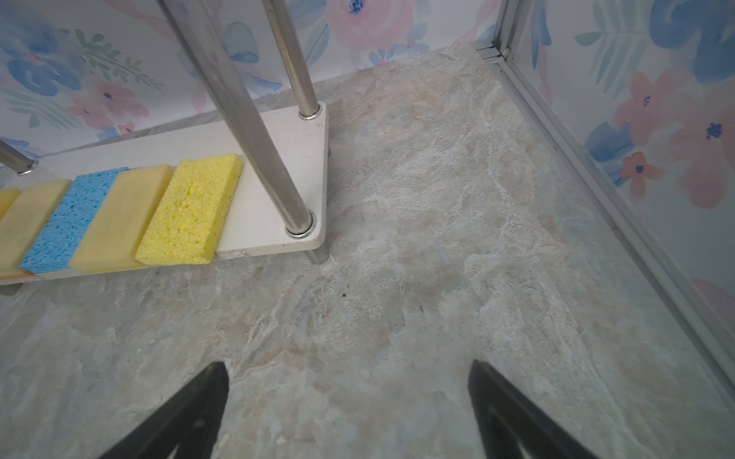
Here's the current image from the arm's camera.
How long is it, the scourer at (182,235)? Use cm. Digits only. 11.9
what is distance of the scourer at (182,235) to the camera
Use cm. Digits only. 24.8
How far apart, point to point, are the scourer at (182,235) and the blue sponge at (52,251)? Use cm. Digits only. 16.0
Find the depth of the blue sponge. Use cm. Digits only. 27.4
